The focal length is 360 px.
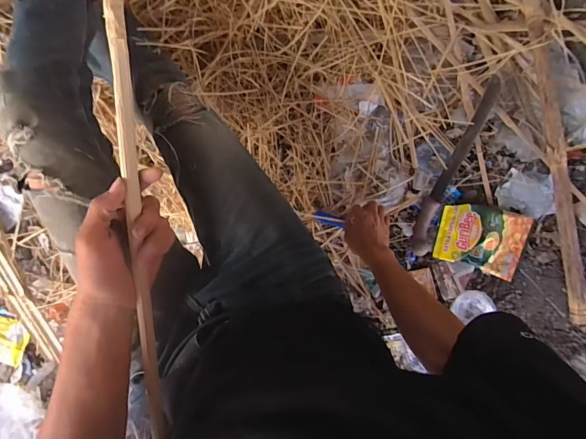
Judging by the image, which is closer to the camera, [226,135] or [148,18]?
[226,135]

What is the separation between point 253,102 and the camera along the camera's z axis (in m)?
0.839

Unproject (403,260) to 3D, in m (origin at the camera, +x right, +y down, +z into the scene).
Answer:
(0.254, 0.095, 0.832)

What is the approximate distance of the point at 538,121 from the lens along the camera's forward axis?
0.758m

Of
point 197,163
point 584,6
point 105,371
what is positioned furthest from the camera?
point 584,6

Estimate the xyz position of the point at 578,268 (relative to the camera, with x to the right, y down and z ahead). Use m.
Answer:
(0.570, 0.098, 0.716)

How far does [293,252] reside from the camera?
54.6cm

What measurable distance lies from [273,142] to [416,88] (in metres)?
0.338

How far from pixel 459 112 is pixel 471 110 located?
2.3cm

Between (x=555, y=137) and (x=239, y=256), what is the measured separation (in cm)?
66.7

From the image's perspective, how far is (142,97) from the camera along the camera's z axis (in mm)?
676

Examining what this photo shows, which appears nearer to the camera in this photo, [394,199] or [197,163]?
[197,163]

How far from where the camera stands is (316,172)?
0.841m

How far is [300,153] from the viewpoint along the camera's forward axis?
0.847 meters

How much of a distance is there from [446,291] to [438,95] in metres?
0.432

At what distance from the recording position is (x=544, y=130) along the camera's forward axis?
0.741m

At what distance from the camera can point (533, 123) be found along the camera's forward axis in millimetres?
764

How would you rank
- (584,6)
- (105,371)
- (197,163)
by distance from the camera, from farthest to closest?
(584,6) → (197,163) → (105,371)

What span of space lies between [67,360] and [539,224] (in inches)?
34.31

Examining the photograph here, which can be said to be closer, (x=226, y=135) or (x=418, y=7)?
(x=226, y=135)

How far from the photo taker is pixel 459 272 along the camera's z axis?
79.2 cm

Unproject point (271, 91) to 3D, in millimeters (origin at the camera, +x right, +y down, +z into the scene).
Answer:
(-50, -294, 832)

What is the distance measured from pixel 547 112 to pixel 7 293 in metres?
1.266
